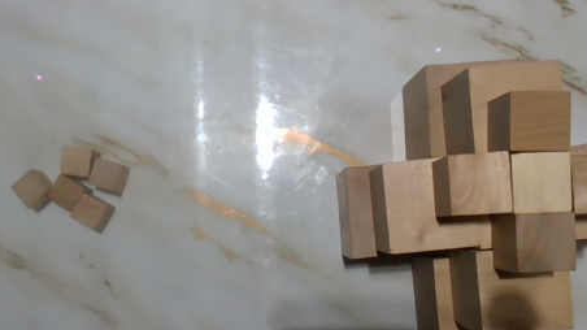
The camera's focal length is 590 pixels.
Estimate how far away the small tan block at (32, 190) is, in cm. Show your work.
True span ≈ 2.5 cm
Edge pixels: (22, 202), (47, 176)
Span in pixels = √((47 - 22)² + (202 - 176)²) = 36 px
Distance from the camera = focal length × true span / span in pixels = 590 × 2.5 / 36 = 41.0 cm
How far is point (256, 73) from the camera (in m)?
0.425
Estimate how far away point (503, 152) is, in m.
0.290
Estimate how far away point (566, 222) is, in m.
0.292
